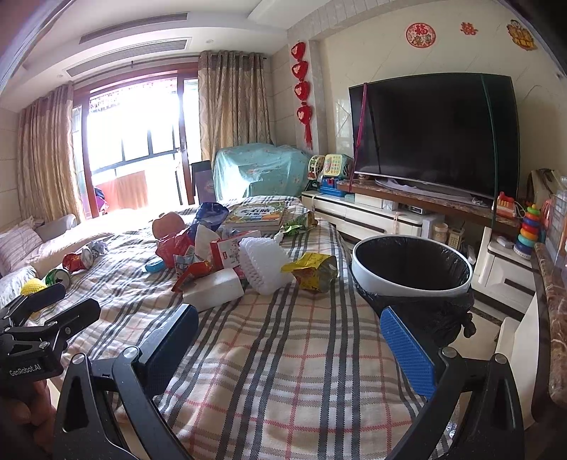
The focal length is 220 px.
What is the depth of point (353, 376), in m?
0.164
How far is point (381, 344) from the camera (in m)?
0.198
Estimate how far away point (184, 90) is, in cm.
203.7
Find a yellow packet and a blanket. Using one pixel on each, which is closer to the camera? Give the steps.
Yellow packet: pixel (314, 270), depth ≈ 27.8 cm
Blanket: pixel (294, 372), depth ≈ 18.1 cm
Depths: 18.1 < 27.8
Answer: blanket
